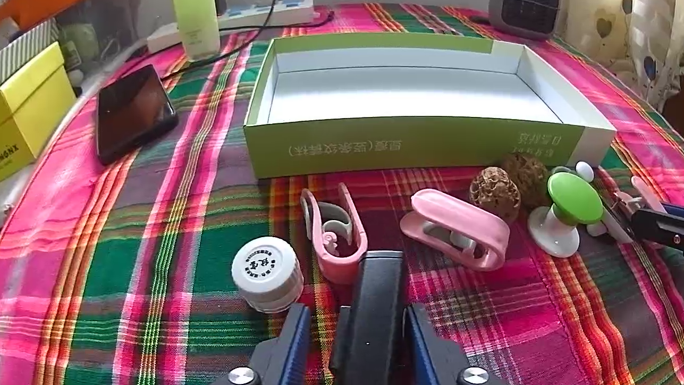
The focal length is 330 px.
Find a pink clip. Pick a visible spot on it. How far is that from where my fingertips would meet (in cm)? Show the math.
Where the fingertips would meet: at (356, 315), depth ≈ 13.1 cm
Pink clip: at (444, 222), depth ≈ 13.0 cm
Ahead = object depth - fingertip depth = 13.0 - 13.1 = -0.1 cm
Right of the fingertips ≈ 3.6 cm
Down from the fingertips ≈ -3.8 cm
Straight-line distance = sqrt(ahead^2 + right^2 + down^2) = sqrt((-0.1)^2 + 3.6^2 + (-3.8)^2) = 5.2 cm
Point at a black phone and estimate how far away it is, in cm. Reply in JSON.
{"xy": [137, 112], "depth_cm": 22.2}
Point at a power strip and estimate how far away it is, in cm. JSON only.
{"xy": [290, 11], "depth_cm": 36.8}
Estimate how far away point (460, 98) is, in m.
0.24
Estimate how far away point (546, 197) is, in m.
0.16
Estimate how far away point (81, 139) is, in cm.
22.6
